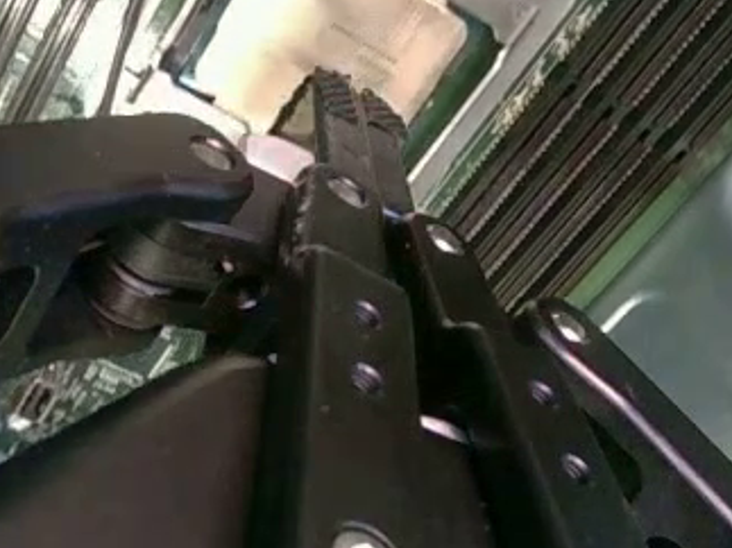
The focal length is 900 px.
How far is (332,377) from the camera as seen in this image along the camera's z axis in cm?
8.2

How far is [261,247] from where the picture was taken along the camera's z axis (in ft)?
0.369

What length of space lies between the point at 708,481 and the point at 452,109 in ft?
0.328

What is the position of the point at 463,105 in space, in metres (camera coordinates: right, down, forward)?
(0.020, -0.035, 0.186)

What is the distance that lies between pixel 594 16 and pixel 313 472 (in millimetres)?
139

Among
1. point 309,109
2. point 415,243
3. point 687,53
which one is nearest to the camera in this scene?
point 415,243

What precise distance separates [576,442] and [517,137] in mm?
112

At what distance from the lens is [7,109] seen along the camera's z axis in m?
0.177

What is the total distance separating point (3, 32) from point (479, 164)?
0.103 metres

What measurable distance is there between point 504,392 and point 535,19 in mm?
106

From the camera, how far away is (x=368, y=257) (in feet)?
0.365

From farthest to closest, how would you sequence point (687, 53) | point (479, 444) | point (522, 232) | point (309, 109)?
point (522, 232) → point (687, 53) → point (309, 109) → point (479, 444)

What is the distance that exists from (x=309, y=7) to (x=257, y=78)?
0.058ft

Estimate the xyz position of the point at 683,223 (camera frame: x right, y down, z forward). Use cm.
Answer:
(7.1, -1.2, 21.0)

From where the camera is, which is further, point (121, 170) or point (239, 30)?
point (239, 30)

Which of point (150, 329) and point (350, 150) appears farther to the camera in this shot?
point (350, 150)

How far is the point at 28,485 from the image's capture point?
64 mm

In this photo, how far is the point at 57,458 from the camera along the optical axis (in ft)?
0.221

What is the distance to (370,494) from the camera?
0.235 ft

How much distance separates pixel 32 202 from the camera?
8.4cm

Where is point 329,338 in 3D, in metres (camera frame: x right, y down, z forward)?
(-0.004, 0.006, 0.087)

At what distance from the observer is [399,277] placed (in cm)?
12.1

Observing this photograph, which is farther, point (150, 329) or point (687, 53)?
point (687, 53)
